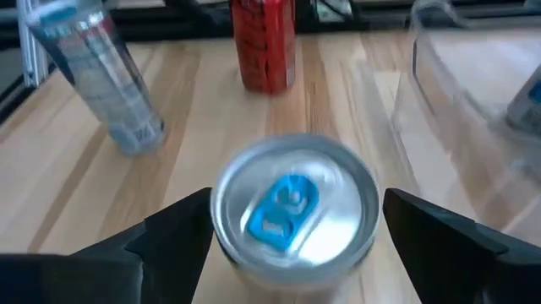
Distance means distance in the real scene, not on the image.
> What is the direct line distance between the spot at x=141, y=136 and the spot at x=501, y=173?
approx. 33.5 centimeters
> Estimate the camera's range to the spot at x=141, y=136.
approx. 26.9 centimeters
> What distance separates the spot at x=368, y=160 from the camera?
approx. 26.1 centimeters
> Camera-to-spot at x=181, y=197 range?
approx. 24.8 centimeters
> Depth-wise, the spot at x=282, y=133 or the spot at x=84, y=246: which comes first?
the spot at x=84, y=246
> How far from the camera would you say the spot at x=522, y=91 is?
approx. 25.6 centimeters
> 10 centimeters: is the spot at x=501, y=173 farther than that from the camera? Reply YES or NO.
YES
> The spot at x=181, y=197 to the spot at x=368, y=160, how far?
approx. 17.7 centimeters
